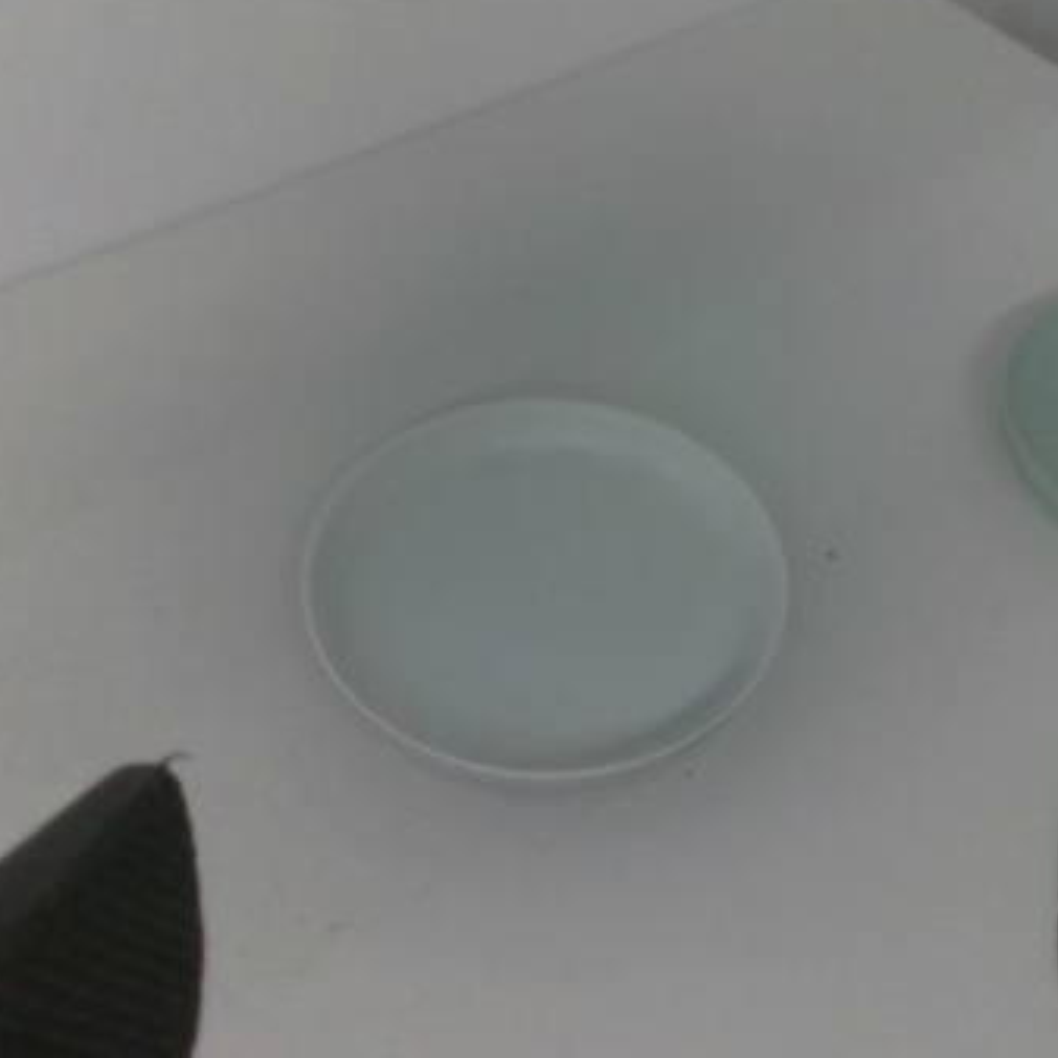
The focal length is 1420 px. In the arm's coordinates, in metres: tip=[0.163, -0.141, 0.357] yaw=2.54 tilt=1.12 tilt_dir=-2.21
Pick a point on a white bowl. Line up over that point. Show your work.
White bowl: at (547, 585)
Spot straight below the gripper: below the image
Gap right in the image ≈ 0.004 m
Gap up in the image ≈ 0.298 m
Image right, in the arm's axes = (cos(yaw), sin(yaw)) = (cos(2.54), sin(2.54)) = (-0.824, 0.566)
Image up, in the arm's axes = (-sin(yaw), cos(yaw)) = (-0.566, -0.824)
Move = gap right × image right + gap up × image up = 0.004 × (-0.824, 0.566) + 0.298 × (-0.566, -0.824) = (-0.172, -0.243) m
Goal = tip + move = (0.163, -0.141) + (-0.172, -0.243) = (-0.009, -0.384) m
Distance to move = √((-0.172)² + (-0.243)²) = 0.298 m
Lined up to begin with (within 0.02 m)? 0.298 ≥ 0.02, so no
